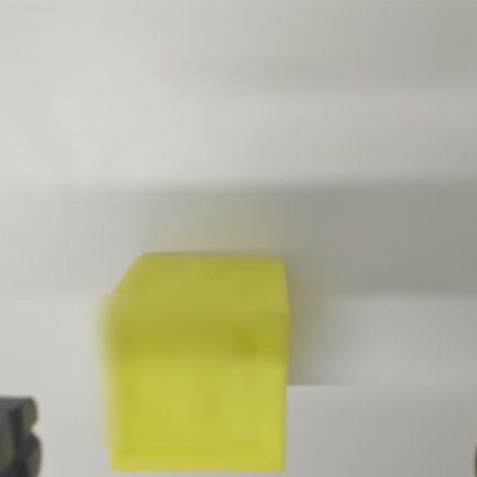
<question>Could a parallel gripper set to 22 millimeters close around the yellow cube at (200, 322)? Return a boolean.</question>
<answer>False</answer>
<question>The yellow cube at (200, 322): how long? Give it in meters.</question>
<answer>Roughly 0.076 meters.</answer>
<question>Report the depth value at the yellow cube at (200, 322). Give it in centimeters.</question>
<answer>Approximately 16.5 centimeters.</answer>
